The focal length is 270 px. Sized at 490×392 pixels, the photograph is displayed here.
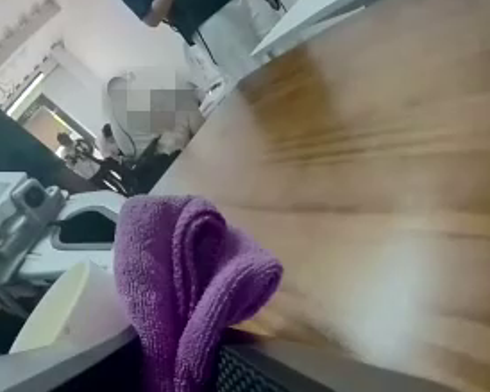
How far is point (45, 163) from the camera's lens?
1.389 meters

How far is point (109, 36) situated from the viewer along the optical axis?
8.844 ft

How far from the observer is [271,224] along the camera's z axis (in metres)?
0.198

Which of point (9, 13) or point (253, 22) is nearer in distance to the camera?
point (253, 22)

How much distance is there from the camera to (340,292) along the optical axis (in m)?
0.127

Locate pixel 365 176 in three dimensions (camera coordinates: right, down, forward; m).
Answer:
(0.075, -0.012, 0.167)

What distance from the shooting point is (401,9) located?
0.928 feet

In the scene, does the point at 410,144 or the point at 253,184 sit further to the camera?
the point at 253,184

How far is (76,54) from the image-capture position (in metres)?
3.564

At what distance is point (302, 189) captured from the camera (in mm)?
202

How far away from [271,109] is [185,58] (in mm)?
2415

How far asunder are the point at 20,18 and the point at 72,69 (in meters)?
1.445

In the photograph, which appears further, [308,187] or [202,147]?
[202,147]

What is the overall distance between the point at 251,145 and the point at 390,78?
16.7 cm

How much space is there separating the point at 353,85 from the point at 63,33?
4.715 metres

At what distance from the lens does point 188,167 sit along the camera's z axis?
47.3cm

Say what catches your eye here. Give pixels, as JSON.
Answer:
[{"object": "cloth", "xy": [169, 357]}]

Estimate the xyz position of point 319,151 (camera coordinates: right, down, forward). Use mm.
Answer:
(61, -36, 220)
